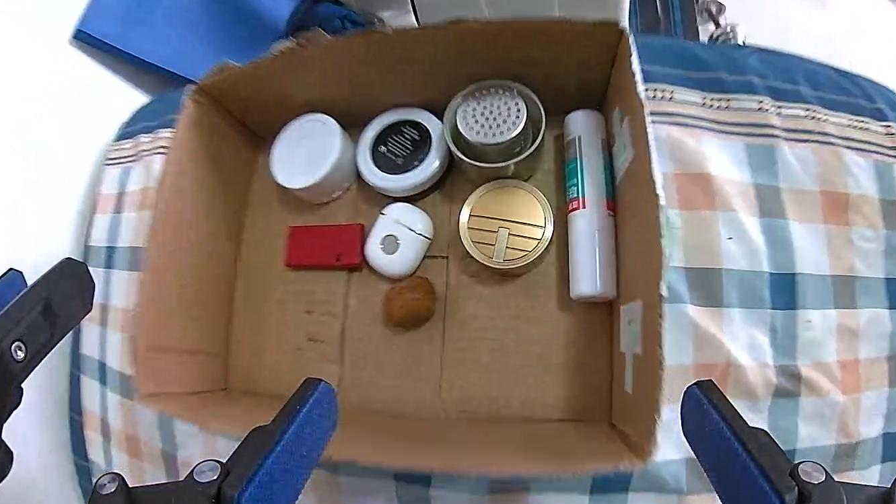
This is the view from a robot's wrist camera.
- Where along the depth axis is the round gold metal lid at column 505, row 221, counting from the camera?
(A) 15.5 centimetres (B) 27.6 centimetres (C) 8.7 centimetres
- B
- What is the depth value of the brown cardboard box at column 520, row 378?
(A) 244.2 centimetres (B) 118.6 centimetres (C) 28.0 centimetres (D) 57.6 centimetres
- C
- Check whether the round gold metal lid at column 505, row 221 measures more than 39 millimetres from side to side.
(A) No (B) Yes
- B
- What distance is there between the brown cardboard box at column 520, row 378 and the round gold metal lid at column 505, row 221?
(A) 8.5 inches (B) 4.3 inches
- B
